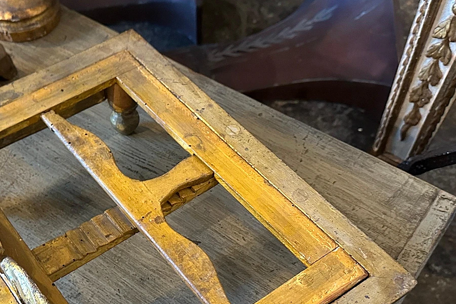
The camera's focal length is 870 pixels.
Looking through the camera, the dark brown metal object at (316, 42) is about 104.6 centimetres away.
